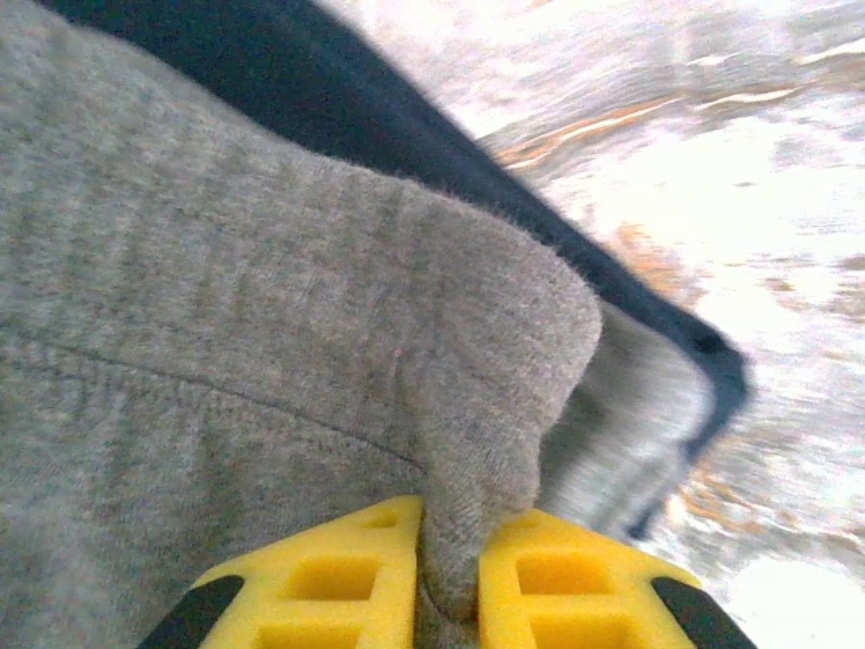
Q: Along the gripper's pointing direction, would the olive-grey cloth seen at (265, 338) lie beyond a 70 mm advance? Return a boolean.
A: False
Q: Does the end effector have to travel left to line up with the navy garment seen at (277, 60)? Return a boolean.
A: True
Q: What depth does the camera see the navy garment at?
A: 145 mm.
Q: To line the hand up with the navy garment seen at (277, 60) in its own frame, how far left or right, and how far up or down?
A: Left 47 mm, up 75 mm.
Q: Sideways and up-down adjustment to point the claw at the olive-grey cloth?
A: Left 43 mm, up 15 mm.
